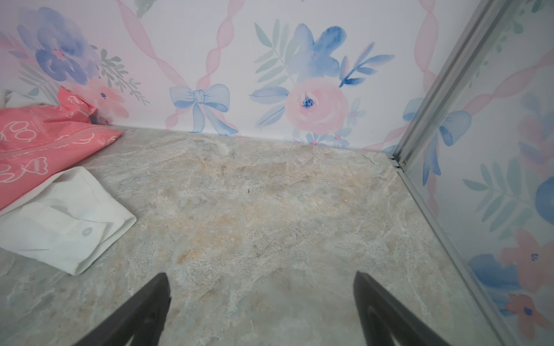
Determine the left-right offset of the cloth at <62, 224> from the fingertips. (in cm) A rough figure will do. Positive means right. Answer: -28
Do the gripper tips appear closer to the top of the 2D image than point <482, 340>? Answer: yes
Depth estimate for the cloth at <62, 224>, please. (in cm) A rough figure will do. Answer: 28
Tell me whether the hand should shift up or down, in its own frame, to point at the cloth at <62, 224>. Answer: down
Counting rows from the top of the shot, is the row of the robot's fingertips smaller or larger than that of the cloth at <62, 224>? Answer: larger
